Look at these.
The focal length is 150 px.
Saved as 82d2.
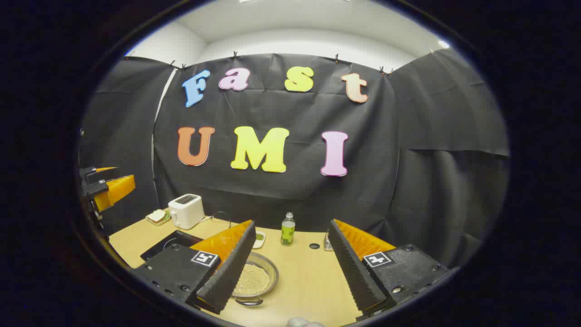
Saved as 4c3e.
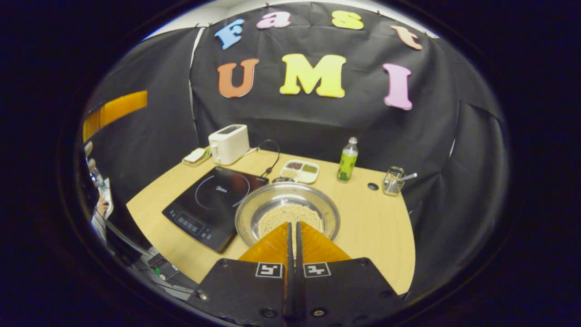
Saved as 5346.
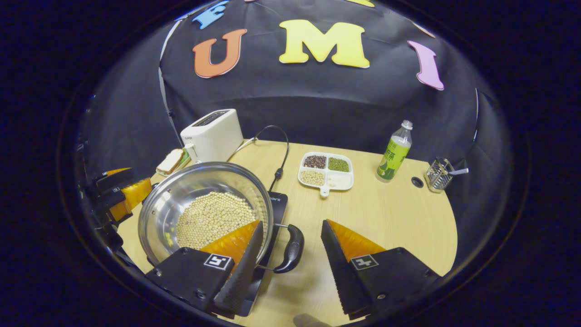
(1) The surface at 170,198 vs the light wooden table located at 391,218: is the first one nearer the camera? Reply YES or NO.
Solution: YES
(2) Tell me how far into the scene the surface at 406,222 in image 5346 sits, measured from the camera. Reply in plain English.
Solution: The camera sees the surface at 406,222 in image 5346 at a depth of 26.6 cm.
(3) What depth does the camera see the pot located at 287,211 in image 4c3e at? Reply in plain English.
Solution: From the lens, the pot located at 287,211 in image 4c3e is about 43.6 cm away.
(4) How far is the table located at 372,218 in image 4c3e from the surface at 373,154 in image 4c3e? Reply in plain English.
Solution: From the table located at 372,218 in image 4c3e to the surface at 373,154 in image 4c3e it is 48.5 cm.
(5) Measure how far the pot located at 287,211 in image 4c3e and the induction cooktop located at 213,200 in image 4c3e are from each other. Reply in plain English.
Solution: In the real scene, the pot located at 287,211 in image 4c3e and the induction cooktop located at 213,200 in image 4c3e are separated by 23.9 cm, point to point.
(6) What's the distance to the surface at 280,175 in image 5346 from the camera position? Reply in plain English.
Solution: The surface at 280,175 in image 5346 lies at roughly 40.6 cm from the camera.
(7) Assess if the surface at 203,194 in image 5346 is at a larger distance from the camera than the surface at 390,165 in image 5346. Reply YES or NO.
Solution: NO
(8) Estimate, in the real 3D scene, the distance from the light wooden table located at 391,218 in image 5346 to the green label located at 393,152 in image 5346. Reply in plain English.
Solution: The light wooden table located at 391,218 in image 5346 and the green label located at 393,152 in image 5346 sit about 19.7 cm from each other.
